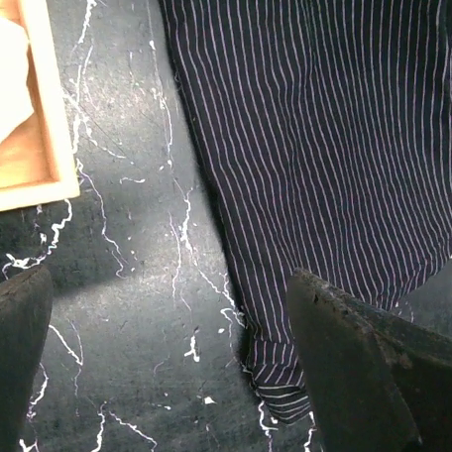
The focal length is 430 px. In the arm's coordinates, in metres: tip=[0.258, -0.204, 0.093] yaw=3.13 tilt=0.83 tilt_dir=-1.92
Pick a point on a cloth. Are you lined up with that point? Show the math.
Cloth: at (312, 62)
Going straight down, the gripper lands at: (117, 245)
Offset right in the picture: about 0.111 m
Offset up in the picture: about 0.101 m
Picture right, in the arm's axes = (cos(yaw), sin(yaw)) = (cos(3.13), sin(3.13)) = (-1.000, 0.012)
Picture up, in the arm's axes = (-sin(yaw), cos(yaw)) = (-0.012, -1.000)
Move = offset right * picture right + offset up * picture up = 0.111 * (-1.000, 0.012) + 0.101 * (-0.012, -1.000) = (-0.112, -0.100) m
Target = tip + move = (0.258, -0.204) + (-0.112, -0.100) = (0.146, -0.304) m
Length of the move = sqrt((-0.112)^2 + (-0.100)^2) = 0.150 m
Lined up (within 0.02 m)? 0.150 >= 0.02, so no
